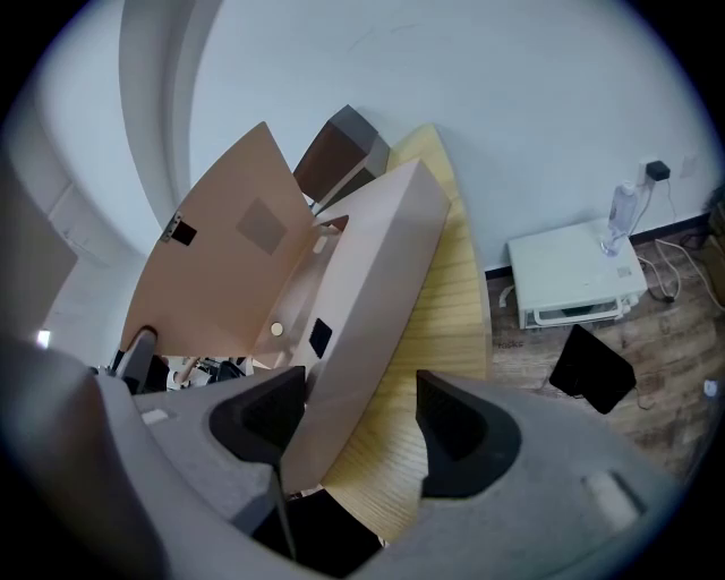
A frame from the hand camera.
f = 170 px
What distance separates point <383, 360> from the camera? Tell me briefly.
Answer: Maybe 119 mm.
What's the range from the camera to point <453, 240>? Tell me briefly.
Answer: Close to 132 mm.
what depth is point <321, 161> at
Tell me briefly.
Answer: Looks like 305 mm.
